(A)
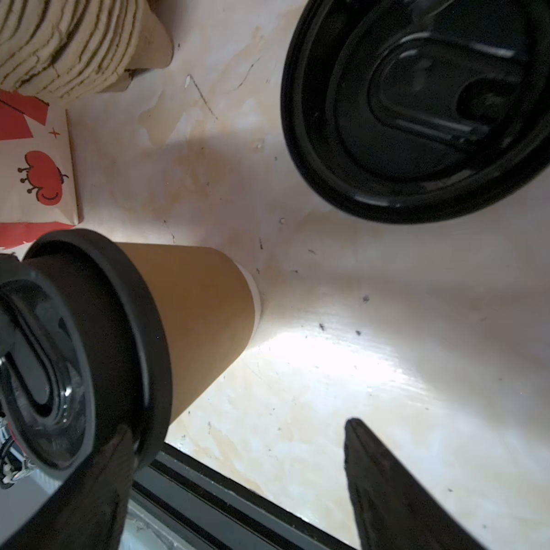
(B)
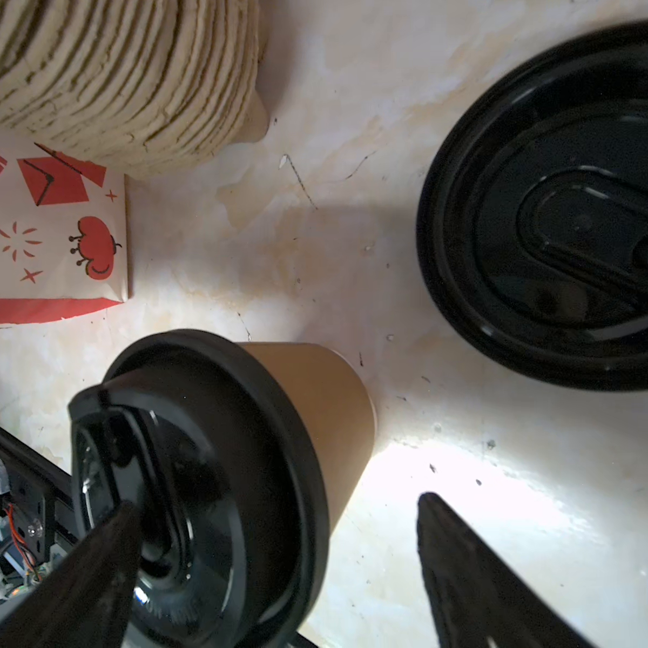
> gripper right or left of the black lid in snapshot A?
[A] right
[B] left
B
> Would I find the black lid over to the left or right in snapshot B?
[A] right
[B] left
B
